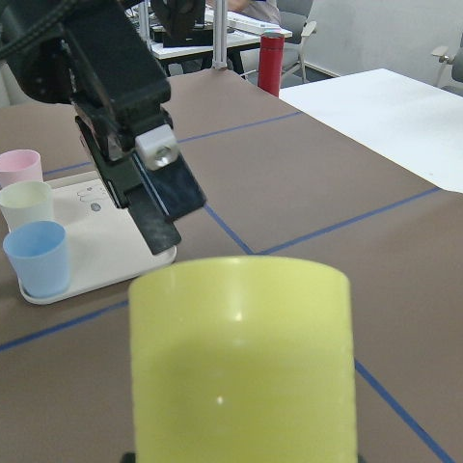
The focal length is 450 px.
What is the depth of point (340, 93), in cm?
147.3
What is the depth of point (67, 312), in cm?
58.1
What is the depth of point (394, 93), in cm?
146.8
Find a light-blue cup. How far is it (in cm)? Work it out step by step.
Position in the image: (35, 248)
Opposite edges: (31, 222), (42, 297)
Apparent span = √((42 - 31)² + (297 - 222)²) = 76 px
Real span ≈ 10.2 cm
Depth = focal length × real span / apparent span = 450 × 10.2 / 76 = 60.4 cm
